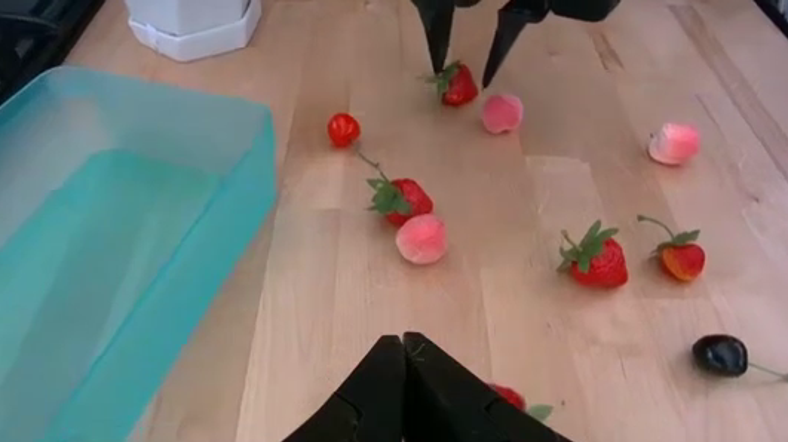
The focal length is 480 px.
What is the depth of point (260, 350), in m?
0.29
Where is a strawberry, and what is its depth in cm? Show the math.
Pixel: (595, 261)
Opposite edges: (560, 253), (622, 253)
Size in the image = 622 - 560 = 62 px
Real size ≈ 3.7 cm
Distance = focal length * real size / size in the image = 480 * 3.7 / 62 = 28.6 cm
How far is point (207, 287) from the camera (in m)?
0.29
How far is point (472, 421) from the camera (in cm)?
6.4
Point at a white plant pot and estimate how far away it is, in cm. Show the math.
Pixel: (193, 30)
Opposite edges: (132, 31), (253, 31)
Size in the image = 253 - 132 = 121 px
Real size ≈ 11.8 cm
Distance = focal length * real size / size in the image = 480 * 11.8 / 121 = 46.8 cm
